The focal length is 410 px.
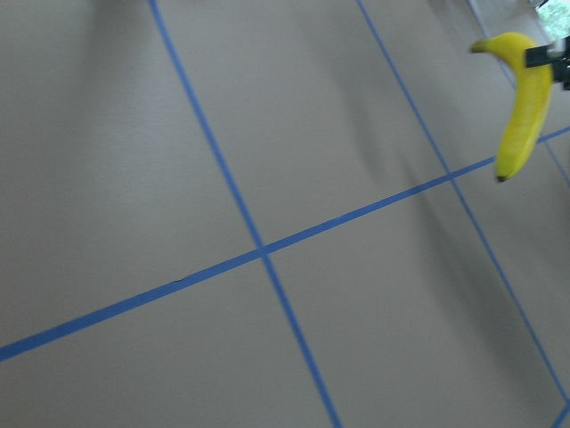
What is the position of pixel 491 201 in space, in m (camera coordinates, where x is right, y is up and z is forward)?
(0.362, 0.024, 0.726)

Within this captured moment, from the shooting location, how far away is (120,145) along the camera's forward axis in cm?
42.0

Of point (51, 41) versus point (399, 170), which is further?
point (399, 170)

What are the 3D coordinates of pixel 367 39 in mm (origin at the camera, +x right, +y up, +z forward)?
(142, 304, 715)

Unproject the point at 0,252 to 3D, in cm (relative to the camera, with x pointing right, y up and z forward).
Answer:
(-23.1, -3.0, 33.4)

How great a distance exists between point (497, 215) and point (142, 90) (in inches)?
23.86

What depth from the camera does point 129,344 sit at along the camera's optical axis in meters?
0.357

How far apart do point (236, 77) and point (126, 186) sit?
0.216 meters

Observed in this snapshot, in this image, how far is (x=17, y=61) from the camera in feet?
1.305

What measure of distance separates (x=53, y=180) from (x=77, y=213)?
0.121 feet

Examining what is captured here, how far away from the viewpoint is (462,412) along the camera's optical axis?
51.6cm

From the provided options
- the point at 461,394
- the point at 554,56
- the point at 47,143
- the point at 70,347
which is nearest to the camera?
the point at 70,347

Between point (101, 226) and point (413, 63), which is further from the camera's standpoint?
point (413, 63)

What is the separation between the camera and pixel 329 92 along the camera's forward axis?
24.19 inches

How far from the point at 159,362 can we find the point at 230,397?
0.074 meters

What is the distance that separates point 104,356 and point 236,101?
1.068 feet

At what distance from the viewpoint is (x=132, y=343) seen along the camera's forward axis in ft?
1.175

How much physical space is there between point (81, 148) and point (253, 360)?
265mm

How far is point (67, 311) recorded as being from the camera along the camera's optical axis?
34.3cm

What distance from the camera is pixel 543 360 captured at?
0.637 m

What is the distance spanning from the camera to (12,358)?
1.027 ft

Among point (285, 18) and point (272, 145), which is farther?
point (285, 18)

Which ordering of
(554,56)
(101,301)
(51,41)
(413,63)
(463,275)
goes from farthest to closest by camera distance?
(413,63) > (463,275) > (554,56) > (51,41) > (101,301)
